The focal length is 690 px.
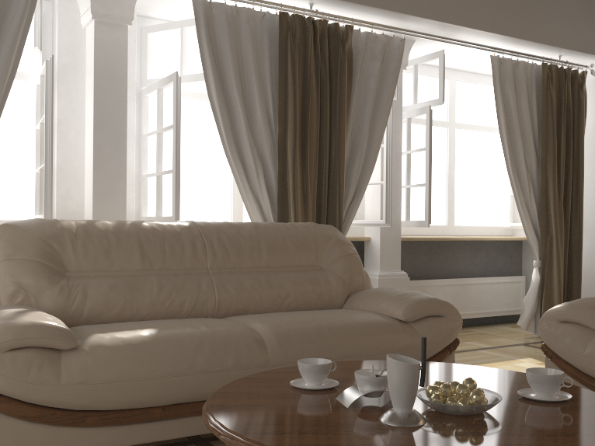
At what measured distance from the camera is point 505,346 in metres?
5.05

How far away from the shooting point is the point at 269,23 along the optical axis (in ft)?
14.1

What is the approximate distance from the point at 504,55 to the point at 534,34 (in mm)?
438

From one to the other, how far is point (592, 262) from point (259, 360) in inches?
161

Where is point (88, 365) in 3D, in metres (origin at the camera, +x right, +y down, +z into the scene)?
(-0.71, 0.49, 2.38)

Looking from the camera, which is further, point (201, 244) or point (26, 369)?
point (201, 244)

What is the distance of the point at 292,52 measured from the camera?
426 cm

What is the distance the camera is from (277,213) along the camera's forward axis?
4.24 m

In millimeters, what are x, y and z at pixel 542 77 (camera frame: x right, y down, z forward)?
(1944, -1155, 5427)

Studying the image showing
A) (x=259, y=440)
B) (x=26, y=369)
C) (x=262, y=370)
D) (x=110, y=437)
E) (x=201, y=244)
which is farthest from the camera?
(x=201, y=244)

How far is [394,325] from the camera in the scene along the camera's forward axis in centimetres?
307

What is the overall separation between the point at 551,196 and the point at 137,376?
3.99 m

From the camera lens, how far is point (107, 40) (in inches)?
163

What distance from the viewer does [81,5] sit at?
4.25m

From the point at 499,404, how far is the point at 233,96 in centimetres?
278

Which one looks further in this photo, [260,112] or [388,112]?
[388,112]

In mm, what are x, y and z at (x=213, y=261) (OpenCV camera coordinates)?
(-398, 182, 3266)

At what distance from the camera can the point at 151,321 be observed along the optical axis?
113 inches

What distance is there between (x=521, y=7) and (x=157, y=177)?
118 inches

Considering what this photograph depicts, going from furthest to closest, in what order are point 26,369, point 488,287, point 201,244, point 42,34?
point 488,287 → point 42,34 → point 201,244 → point 26,369

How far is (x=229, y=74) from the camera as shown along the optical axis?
163 inches

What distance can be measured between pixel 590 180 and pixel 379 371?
4.59 meters

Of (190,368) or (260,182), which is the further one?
(260,182)
